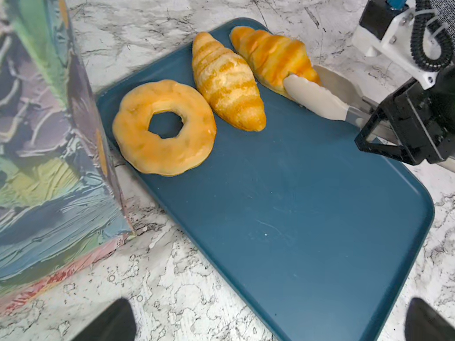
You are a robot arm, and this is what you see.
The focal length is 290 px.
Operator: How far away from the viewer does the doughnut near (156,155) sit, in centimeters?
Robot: about 29 cm
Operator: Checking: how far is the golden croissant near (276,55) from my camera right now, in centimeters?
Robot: about 37 cm
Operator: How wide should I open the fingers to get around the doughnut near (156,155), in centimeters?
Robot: about 10 cm
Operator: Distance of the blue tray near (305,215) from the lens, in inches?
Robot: about 13 in
